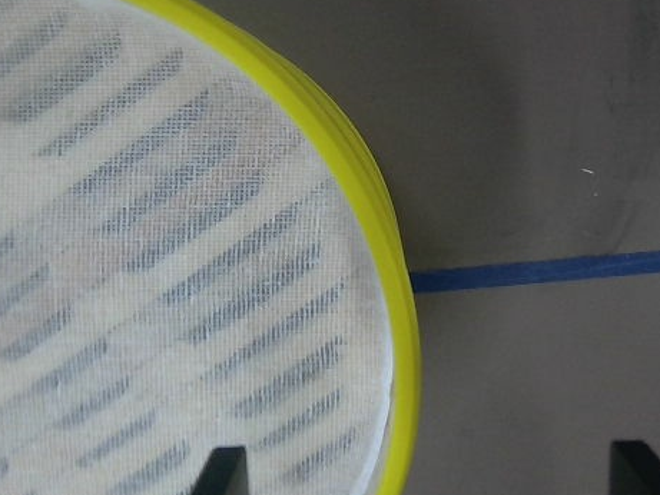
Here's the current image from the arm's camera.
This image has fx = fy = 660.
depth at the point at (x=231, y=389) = 210 millimeters
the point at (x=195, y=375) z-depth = 210 millimeters
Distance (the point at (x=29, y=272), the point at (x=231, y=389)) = 70 millimeters
